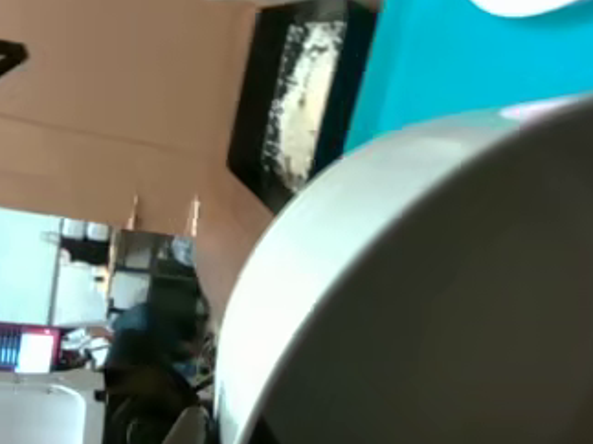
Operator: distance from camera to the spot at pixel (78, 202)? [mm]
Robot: 967 mm
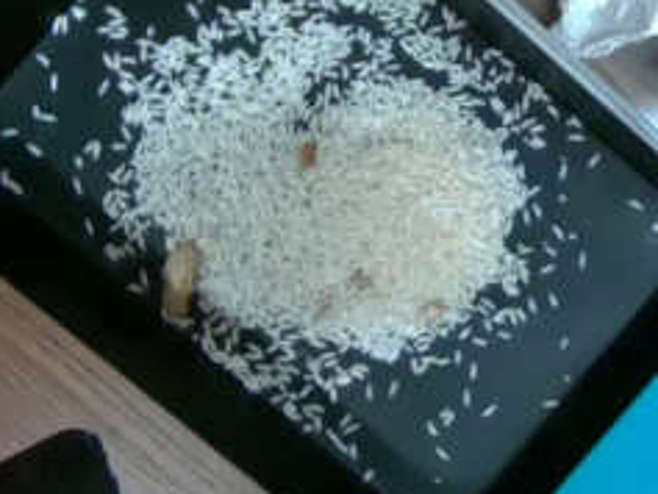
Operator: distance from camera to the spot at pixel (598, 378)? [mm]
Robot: 355 mm
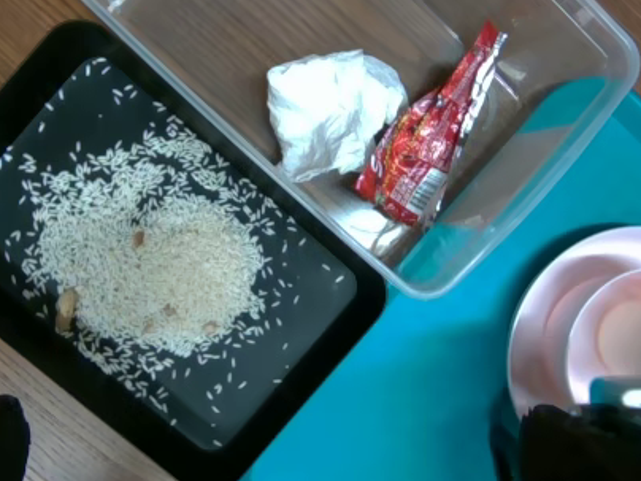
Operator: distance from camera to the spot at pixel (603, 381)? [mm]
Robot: 269 mm
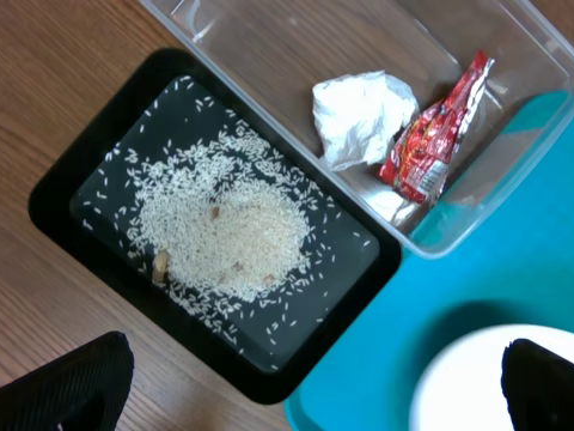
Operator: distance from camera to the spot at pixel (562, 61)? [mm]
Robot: 263 mm
